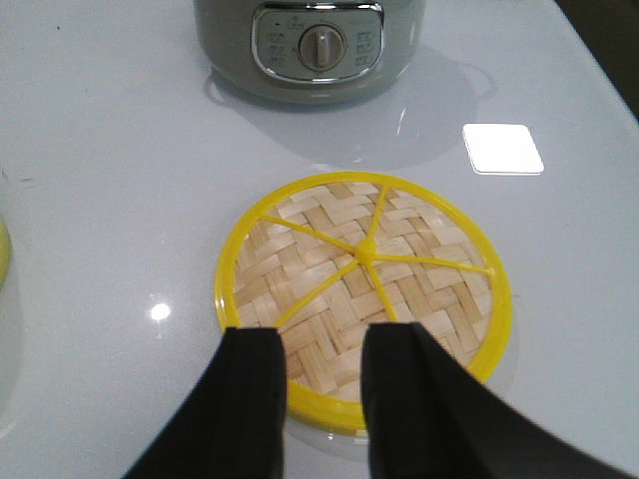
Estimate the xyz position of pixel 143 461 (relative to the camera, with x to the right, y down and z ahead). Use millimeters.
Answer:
(-25, 33, 71)

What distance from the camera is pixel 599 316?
14.86 inches

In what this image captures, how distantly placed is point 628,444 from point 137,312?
0.345 meters

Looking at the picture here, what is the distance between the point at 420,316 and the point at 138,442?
0.197m

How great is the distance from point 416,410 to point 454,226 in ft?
1.076

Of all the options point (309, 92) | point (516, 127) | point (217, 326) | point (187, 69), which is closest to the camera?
point (217, 326)

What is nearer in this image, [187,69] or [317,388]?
[317,388]

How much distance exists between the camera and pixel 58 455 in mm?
300

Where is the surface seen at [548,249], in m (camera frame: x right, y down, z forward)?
(0.195, 0.018, 0.417)

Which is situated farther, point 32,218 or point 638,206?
point 638,206

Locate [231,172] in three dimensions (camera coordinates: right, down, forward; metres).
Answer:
(-0.080, -0.053, 0.461)

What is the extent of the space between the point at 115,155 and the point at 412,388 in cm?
44.1

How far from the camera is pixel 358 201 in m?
0.404

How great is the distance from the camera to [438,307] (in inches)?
13.46

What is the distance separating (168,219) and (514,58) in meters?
0.457

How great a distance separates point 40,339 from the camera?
34.7 cm

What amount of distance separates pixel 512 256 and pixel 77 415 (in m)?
0.343

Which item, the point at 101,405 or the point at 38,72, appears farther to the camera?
the point at 38,72

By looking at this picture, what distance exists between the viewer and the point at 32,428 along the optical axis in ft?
1.014

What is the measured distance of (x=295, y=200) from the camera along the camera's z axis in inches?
16.10

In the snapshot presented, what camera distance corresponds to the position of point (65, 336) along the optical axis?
13.74 inches

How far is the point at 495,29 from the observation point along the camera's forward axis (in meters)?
0.647

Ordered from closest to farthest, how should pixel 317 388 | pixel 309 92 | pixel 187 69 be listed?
pixel 317 388 → pixel 309 92 → pixel 187 69
